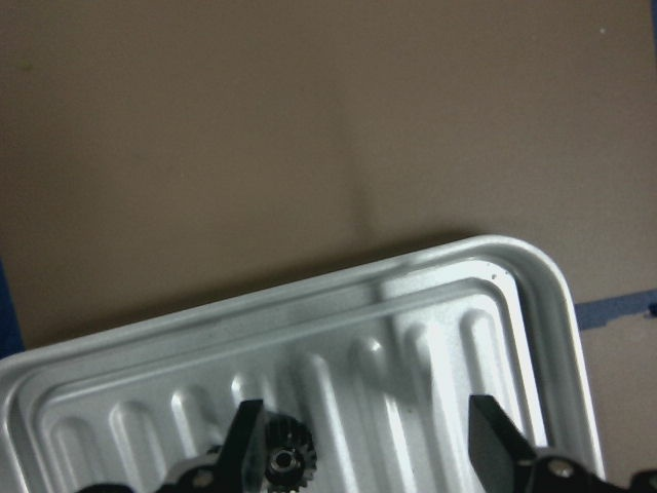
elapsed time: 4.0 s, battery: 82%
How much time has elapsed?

4.0 s

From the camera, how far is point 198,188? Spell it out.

sixteen centimetres

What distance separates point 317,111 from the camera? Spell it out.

sixteen centimetres

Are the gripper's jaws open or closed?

The gripper is open.

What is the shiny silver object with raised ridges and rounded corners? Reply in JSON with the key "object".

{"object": "metal tray"}

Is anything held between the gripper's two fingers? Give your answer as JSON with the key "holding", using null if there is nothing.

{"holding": null}

